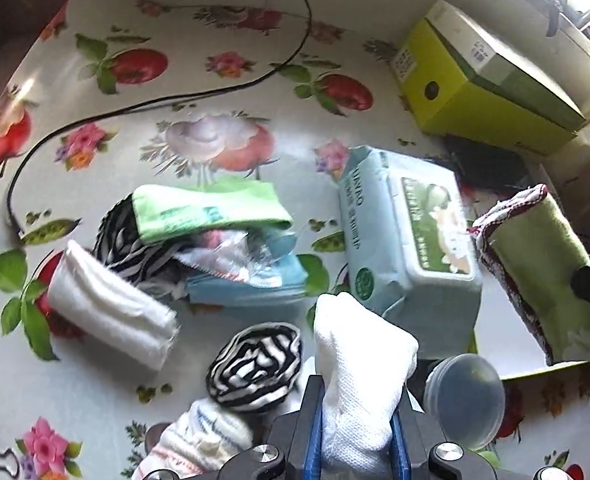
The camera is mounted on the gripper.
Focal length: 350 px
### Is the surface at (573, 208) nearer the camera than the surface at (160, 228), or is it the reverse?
The surface at (160, 228)

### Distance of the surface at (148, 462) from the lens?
158 mm

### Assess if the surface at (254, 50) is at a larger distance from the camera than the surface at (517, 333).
Yes

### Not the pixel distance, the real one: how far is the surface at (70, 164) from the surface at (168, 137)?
94 mm

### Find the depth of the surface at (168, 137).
292 mm

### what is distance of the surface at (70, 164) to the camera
255 mm

